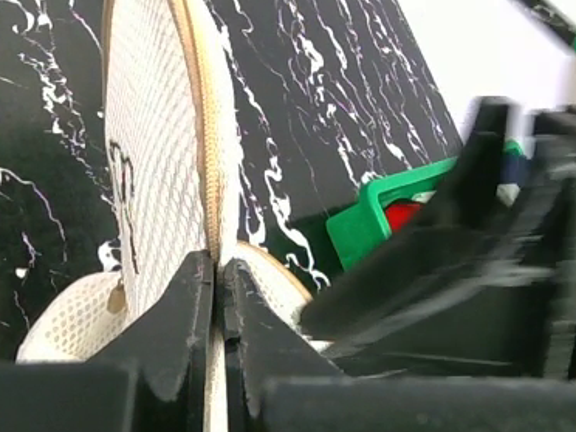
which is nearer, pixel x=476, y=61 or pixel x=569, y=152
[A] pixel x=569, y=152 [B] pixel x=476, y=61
A
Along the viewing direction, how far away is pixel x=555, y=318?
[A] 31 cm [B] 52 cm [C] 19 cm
C
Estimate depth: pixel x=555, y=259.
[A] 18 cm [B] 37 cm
A
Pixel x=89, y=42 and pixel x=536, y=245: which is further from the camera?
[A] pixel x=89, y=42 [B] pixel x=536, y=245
A
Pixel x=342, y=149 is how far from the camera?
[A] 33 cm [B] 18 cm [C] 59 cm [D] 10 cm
C
